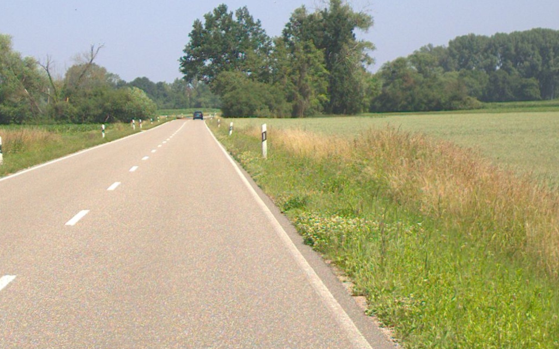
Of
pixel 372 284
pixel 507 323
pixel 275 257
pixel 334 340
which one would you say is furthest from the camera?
pixel 275 257

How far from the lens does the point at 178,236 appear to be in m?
23.0

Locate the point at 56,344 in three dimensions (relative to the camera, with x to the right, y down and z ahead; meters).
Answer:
(-1.47, 1.11, 12.32)

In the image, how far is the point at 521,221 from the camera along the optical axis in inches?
828

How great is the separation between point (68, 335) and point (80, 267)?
5.69 m

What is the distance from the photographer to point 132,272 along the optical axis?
17839 mm

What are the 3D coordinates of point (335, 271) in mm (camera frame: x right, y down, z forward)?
(539, 935, 18262)

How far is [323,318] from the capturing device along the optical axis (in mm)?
14115

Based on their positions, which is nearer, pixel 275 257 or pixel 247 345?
pixel 247 345

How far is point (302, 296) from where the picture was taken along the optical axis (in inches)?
615

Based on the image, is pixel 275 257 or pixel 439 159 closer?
pixel 275 257

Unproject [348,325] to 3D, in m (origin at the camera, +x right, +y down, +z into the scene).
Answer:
(0.50, 1.09, 13.56)

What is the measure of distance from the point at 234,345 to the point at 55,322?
190 centimetres

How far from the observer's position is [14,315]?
46.2 ft

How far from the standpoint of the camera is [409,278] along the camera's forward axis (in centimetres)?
1583

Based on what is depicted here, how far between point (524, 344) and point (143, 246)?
33.3 feet

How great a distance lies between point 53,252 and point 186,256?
4.79 feet

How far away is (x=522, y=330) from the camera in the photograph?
1171 centimetres

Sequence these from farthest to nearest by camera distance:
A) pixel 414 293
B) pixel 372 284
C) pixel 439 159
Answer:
pixel 439 159 > pixel 372 284 > pixel 414 293

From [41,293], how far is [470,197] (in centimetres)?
952

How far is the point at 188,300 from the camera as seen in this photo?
15313 mm

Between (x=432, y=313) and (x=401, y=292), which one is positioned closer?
(x=432, y=313)

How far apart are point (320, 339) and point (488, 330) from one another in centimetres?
186
